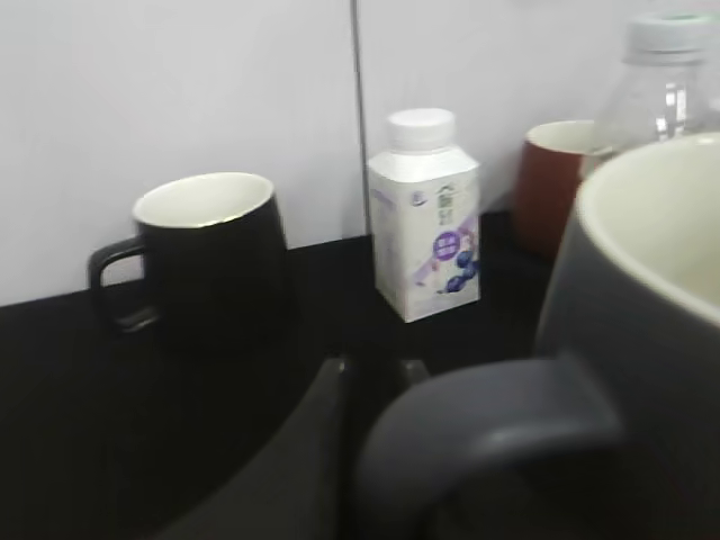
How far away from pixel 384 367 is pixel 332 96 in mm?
203

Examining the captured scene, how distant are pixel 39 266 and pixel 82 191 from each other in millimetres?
63

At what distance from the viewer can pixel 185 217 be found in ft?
1.124

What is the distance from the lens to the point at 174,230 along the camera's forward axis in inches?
11.45

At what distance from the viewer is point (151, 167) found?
15.13 inches

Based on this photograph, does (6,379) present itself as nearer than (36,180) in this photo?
Yes

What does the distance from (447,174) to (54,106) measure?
249 millimetres

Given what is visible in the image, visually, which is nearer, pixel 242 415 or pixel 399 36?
pixel 242 415

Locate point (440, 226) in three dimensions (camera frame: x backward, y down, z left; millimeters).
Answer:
(-320, -14, -47)

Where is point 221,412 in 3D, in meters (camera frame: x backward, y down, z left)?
(-0.281, 0.081, 0.070)

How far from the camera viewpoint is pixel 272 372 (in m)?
0.305

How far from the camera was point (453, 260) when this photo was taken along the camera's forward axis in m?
0.333

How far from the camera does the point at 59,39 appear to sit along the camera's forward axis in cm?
33.6

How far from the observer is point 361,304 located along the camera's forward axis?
1.178ft

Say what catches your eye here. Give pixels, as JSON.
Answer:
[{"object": "cup", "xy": [647, 326]}]

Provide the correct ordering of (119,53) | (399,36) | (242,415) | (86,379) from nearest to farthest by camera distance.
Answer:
(242,415), (86,379), (119,53), (399,36)

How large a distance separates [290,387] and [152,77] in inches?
8.62

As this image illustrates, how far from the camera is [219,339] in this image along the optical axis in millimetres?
315
